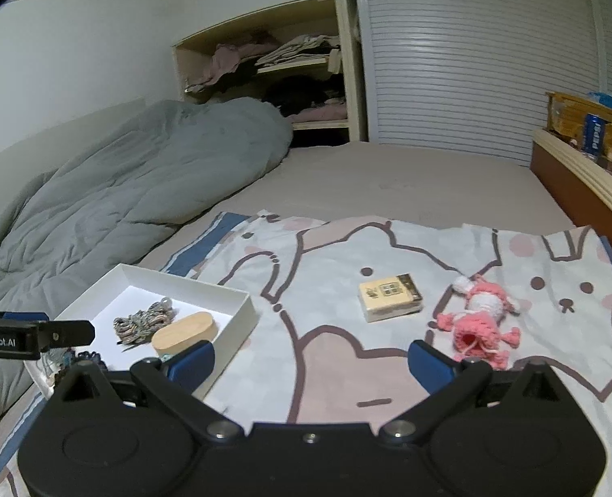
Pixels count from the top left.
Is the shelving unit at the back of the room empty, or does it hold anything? The shelving unit holds piles of fabric items that appear to be clothing.
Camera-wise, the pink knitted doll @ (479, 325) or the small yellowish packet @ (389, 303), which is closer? The pink knitted doll.
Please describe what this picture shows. A black gripper is positioned over a bed covered with a cartoon-print sheet, on which lie a white tray of small items, a small yellowish packet and a pink knitted doll, with a grey quilt and a shelving unit behind.
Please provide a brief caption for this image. Robot gripper above objects on a bed
